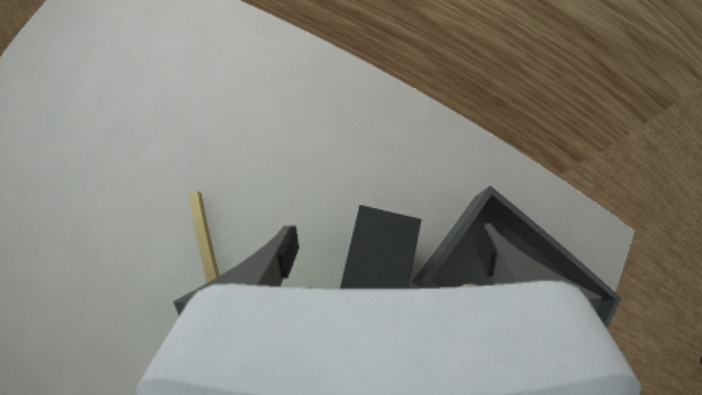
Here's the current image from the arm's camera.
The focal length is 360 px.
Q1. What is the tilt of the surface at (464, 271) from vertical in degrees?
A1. 90°

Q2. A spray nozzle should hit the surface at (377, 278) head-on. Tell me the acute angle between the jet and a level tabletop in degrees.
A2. 90°

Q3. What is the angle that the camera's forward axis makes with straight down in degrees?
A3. 14°

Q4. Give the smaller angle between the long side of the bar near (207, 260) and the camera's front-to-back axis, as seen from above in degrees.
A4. 22°

